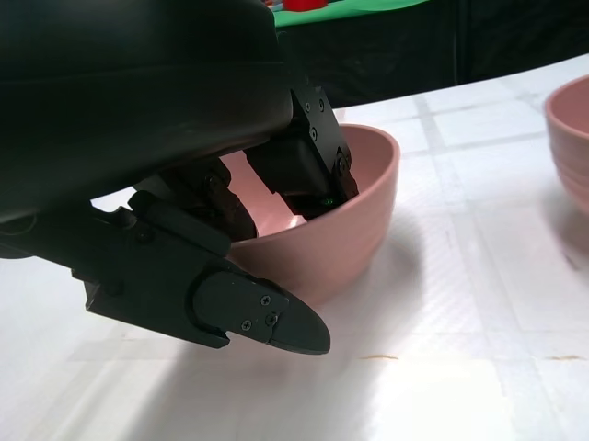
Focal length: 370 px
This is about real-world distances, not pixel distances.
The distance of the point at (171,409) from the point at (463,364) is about 11.0 cm.
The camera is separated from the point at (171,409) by 14.1 cm.
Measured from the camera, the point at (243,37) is 7.7 cm away.
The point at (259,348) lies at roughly 15.6 cm from the camera.
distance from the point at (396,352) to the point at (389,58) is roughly 72.9 cm
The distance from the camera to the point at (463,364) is 12.5 cm.
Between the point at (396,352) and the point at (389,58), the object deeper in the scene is the point at (389,58).
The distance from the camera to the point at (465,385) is 11.9 cm.
